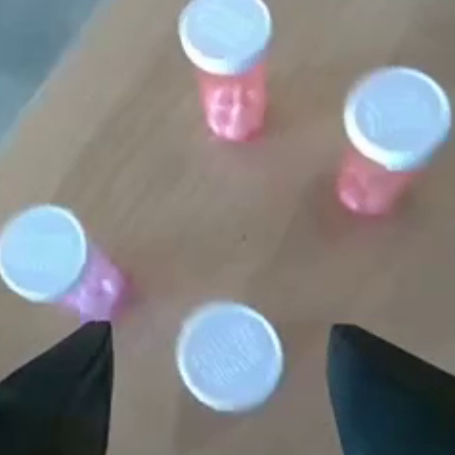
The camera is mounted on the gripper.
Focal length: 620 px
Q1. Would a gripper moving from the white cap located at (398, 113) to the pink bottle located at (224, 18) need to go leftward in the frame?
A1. yes

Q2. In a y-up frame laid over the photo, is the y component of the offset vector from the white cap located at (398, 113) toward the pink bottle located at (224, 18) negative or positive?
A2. positive

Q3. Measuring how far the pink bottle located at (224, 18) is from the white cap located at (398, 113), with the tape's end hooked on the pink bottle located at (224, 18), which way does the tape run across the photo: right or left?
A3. right

